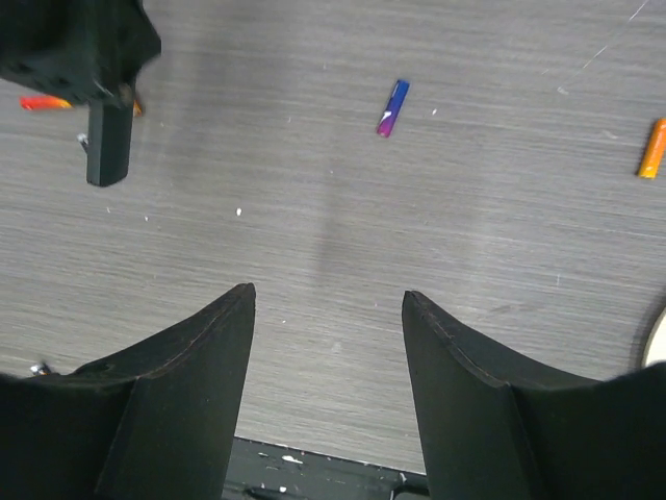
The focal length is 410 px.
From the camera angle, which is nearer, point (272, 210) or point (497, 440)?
point (497, 440)

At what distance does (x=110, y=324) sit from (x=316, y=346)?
18.0cm

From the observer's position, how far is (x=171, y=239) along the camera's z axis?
33.9cm

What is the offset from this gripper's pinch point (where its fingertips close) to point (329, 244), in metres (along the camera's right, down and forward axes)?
(-0.001, -0.022, 0.178)

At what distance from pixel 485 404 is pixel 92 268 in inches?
14.29

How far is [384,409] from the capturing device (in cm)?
33.3

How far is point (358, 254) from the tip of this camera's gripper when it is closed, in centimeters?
17.8

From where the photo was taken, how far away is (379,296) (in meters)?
0.326

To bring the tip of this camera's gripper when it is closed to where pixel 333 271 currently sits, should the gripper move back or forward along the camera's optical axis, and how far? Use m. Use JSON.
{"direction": "forward", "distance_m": 0.179}

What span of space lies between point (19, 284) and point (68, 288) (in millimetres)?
46

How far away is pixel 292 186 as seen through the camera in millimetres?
326

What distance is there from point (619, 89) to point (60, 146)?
0.447 m

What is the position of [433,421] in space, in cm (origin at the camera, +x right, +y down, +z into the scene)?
(2.5, 4.4, 10.4)

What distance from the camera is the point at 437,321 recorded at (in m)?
0.110

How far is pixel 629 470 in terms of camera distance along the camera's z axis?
0.042m

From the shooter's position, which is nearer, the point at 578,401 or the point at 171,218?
the point at 578,401

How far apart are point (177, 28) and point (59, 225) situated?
193 mm

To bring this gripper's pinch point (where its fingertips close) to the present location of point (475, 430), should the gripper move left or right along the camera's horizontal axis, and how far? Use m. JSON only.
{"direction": "right", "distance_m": 0.029}

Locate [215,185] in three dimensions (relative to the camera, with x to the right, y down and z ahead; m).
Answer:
(-0.097, -0.052, 0.332)

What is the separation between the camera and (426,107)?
313mm

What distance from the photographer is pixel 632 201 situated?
0.304 m

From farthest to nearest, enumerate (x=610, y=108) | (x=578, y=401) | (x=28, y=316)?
(x=28, y=316)
(x=610, y=108)
(x=578, y=401)

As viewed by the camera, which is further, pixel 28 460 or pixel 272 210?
pixel 272 210

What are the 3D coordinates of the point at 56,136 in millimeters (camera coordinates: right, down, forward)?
(-235, -95, 341)

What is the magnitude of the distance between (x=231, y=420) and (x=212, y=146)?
0.258 m

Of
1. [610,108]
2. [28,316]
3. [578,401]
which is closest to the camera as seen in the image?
[578,401]

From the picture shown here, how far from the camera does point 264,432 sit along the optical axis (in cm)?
34.4
